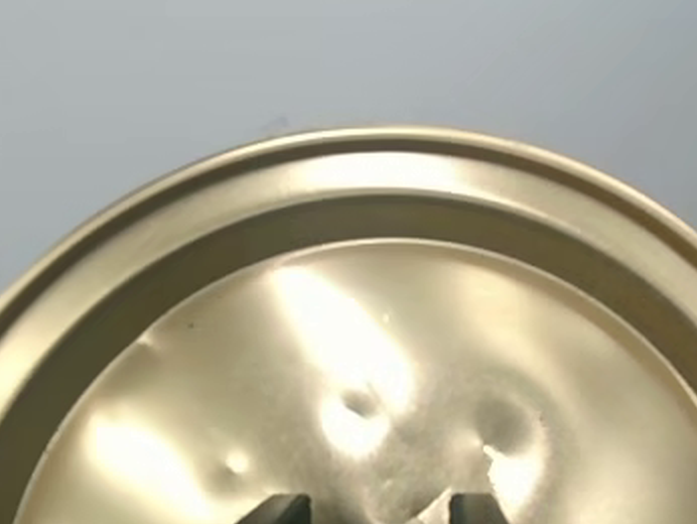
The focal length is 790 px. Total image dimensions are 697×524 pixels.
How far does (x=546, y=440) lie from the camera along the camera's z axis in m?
0.135

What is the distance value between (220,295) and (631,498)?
0.083 meters

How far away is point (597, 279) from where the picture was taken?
136 mm

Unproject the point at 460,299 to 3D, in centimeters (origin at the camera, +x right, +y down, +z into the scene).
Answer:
(2.0, 0.7, 14.2)

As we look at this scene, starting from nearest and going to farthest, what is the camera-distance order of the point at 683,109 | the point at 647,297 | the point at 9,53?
the point at 647,297 → the point at 9,53 → the point at 683,109

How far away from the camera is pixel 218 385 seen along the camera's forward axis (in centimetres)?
14.3

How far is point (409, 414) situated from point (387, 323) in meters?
0.017

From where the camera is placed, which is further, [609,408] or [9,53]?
[9,53]

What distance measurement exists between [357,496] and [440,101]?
14.08 inches

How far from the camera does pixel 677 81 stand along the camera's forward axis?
506mm

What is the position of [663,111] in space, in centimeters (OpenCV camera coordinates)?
(20.9, -10.0, 50.5)

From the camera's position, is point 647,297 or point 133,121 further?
point 133,121

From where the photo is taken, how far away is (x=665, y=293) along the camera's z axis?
129 millimetres

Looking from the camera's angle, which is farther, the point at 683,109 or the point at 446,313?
the point at 683,109

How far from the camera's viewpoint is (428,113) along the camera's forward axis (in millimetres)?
461

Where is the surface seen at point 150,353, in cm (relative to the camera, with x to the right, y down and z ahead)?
(-3.5, 1.7, 14.7)

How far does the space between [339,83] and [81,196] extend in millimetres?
146

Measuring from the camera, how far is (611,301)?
13.7 cm

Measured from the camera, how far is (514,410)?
0.137 m

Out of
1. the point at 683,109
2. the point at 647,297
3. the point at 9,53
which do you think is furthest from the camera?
the point at 683,109

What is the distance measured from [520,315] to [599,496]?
0.116 ft

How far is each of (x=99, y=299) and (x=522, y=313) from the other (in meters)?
0.074

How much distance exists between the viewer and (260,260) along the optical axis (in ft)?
0.485
